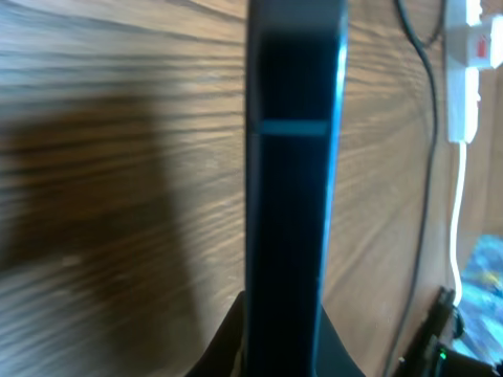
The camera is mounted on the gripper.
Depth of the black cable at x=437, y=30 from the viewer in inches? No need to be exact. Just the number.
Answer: 15
